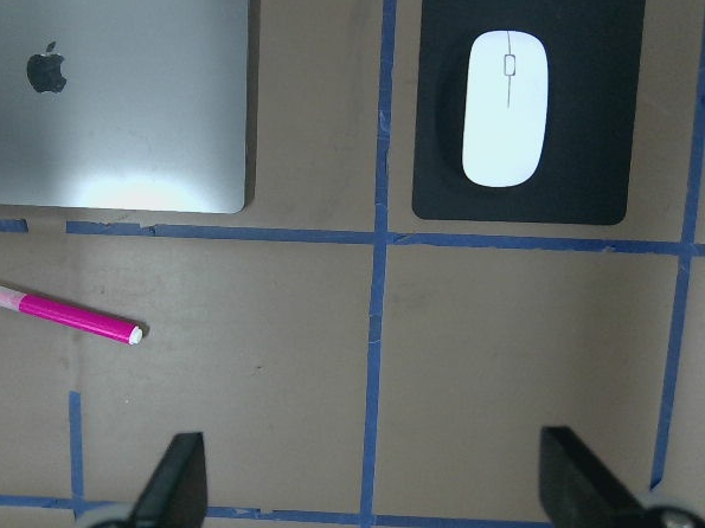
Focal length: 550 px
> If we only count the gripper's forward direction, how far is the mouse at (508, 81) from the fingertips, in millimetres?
249mm
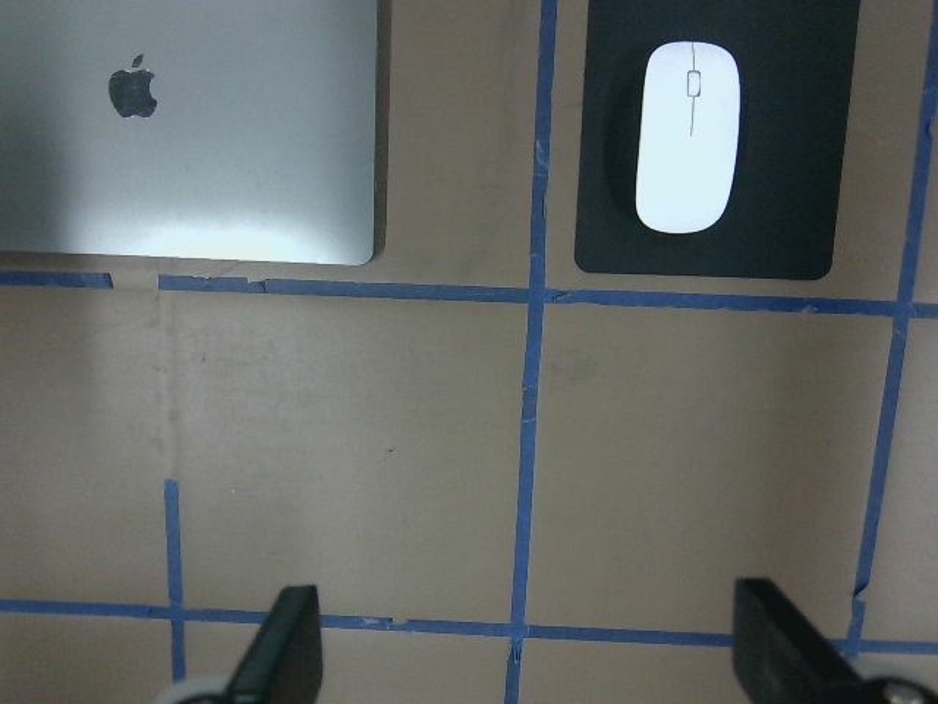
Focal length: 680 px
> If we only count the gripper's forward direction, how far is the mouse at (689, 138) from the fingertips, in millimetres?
262mm
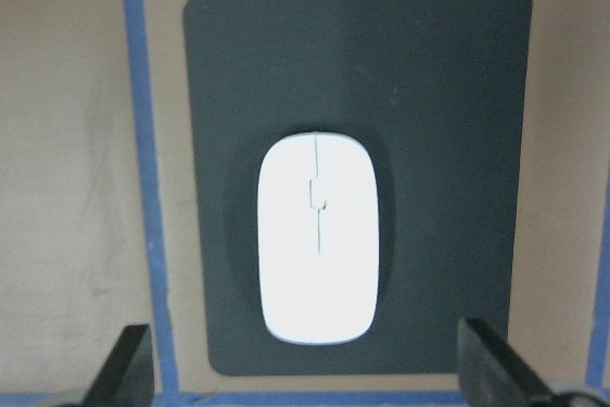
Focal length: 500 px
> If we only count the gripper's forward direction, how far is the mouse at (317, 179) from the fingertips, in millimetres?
81mm
